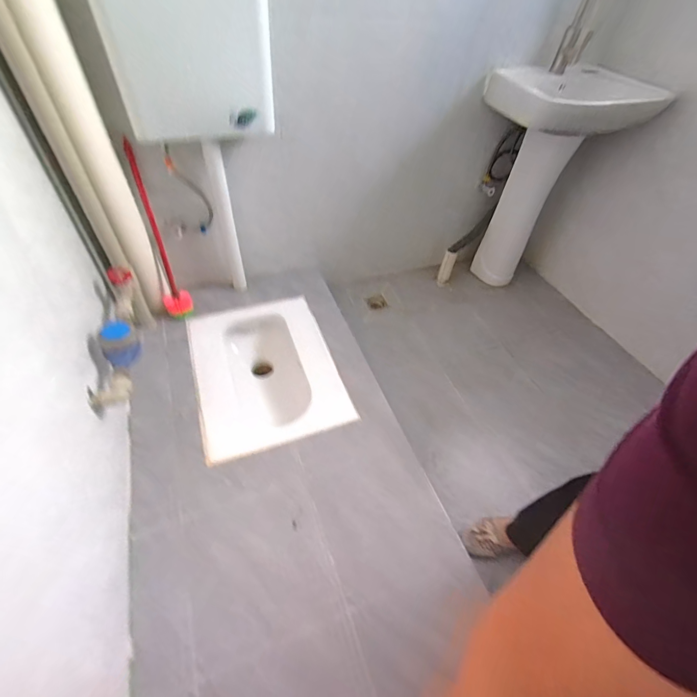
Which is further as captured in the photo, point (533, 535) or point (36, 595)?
point (533, 535)

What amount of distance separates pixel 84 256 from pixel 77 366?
16.06 inches

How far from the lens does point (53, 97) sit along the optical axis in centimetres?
89.4

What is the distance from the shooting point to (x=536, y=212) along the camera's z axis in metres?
1.58

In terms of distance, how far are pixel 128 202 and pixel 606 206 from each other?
1764 mm

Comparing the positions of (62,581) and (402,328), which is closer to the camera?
(62,581)

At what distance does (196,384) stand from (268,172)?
2.856ft

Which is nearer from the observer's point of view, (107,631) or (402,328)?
(107,631)

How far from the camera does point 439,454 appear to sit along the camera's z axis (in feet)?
3.75

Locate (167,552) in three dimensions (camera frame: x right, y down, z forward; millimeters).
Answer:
(-398, 449, 813)

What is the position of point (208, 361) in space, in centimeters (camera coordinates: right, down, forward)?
(-46.1, 4.3, 121.7)

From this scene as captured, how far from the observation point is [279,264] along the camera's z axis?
1.54 m

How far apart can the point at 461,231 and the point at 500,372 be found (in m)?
0.80

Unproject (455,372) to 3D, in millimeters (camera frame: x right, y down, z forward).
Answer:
(397, 90, 1374)

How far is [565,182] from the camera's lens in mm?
1442

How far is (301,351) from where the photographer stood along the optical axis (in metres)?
1.24

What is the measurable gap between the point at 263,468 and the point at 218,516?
149 mm

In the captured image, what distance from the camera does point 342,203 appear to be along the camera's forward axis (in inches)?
65.67

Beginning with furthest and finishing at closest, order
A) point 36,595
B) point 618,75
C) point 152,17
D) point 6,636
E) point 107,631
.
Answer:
point 618,75 → point 152,17 → point 107,631 → point 36,595 → point 6,636

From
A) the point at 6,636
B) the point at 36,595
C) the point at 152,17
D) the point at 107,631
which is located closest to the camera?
the point at 6,636

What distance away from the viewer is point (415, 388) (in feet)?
4.16

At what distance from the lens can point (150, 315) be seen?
1.28 m

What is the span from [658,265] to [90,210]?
214.5 centimetres
